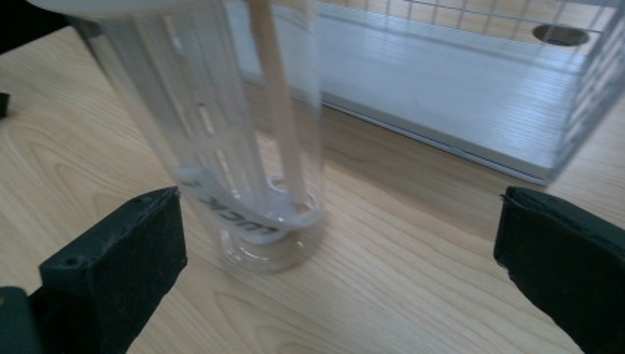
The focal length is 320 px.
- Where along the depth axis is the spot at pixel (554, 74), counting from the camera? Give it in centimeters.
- 25.5 centimeters
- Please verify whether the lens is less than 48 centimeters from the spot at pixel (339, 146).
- yes
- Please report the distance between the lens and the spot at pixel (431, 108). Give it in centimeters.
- 24.1 centimeters
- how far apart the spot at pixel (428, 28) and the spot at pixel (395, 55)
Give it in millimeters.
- 60 millimeters
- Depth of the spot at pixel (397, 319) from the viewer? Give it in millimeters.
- 167 millimeters
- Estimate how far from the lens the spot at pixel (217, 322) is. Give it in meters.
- 0.175 meters
